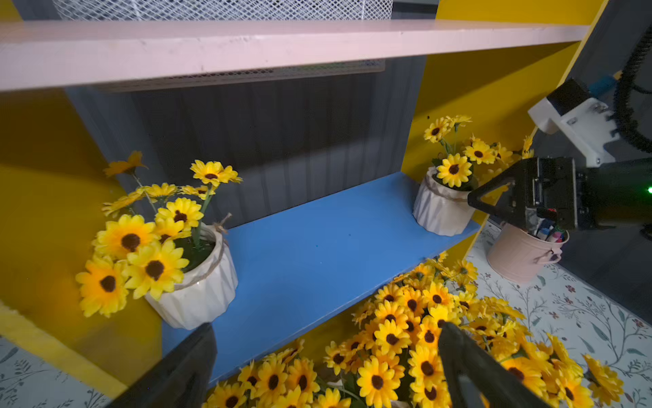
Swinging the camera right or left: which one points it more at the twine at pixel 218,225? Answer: left
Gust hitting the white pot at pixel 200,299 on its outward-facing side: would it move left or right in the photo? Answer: right
